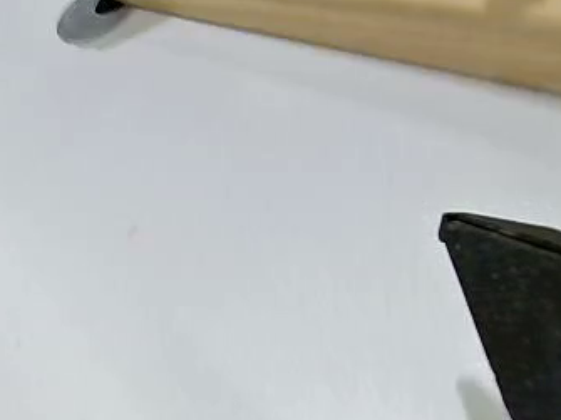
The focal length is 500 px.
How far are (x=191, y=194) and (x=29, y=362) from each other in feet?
0.29

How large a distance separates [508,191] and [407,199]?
0.093 ft

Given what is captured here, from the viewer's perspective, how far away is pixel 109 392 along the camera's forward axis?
15.9cm

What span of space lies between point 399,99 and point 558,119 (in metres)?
0.05

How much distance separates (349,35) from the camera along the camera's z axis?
8.45 inches

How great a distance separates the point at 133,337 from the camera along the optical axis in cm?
17.0

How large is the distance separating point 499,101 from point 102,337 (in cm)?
15.9

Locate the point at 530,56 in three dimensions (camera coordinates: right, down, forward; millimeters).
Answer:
(80, -50, 174)

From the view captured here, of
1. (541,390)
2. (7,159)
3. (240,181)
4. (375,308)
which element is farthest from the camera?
(7,159)

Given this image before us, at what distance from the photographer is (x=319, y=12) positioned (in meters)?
0.22

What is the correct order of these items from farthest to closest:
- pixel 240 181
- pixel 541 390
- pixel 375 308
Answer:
pixel 240 181 > pixel 375 308 > pixel 541 390

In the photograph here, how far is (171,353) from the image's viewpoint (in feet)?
0.53

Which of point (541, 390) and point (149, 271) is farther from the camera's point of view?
point (149, 271)

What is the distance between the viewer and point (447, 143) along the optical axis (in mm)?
177

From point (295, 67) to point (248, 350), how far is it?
0.13 m

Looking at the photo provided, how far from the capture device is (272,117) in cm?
21.3

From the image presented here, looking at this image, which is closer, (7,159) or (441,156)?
(441,156)

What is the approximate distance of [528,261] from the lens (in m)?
0.08

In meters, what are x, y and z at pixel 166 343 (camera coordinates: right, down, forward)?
(-0.038, 0.045, 0.165)

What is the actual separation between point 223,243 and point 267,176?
32mm

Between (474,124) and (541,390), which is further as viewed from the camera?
(474,124)

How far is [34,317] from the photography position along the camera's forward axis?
0.618ft

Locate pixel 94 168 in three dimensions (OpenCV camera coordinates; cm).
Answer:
(-8.9, -2.0, 23.4)
